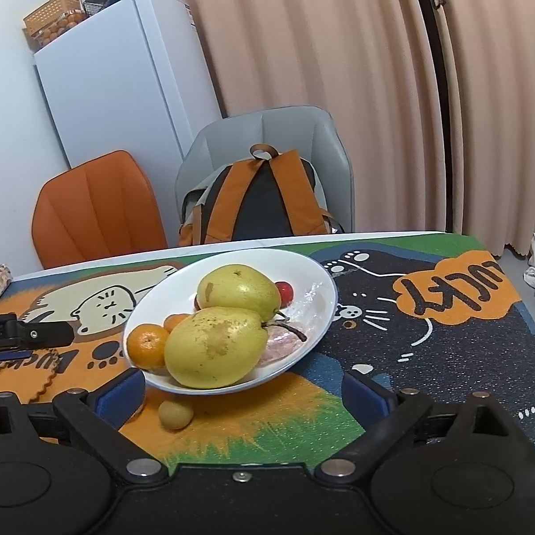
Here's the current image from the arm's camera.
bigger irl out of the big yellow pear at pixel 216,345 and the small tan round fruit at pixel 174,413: the big yellow pear
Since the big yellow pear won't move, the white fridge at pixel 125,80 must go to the right in the image to meet it.
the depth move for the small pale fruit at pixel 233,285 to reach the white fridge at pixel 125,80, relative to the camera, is farther
